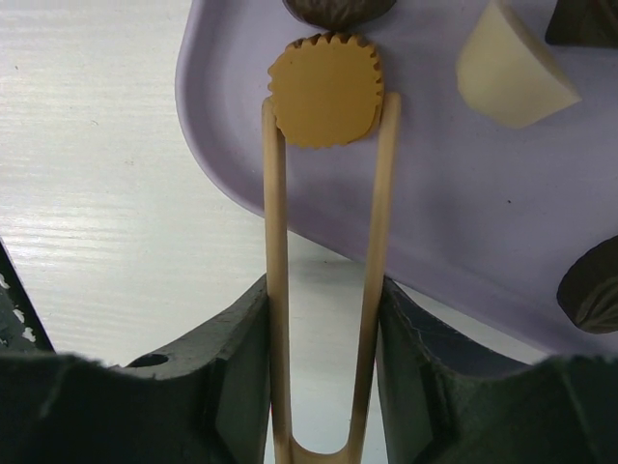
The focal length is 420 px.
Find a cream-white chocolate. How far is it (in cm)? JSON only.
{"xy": [517, 87], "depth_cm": 9.2}
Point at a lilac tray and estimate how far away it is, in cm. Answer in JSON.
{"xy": [511, 197], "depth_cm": 12.9}
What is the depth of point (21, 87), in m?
0.134
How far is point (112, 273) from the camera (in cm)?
17.1
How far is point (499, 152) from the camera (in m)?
0.122
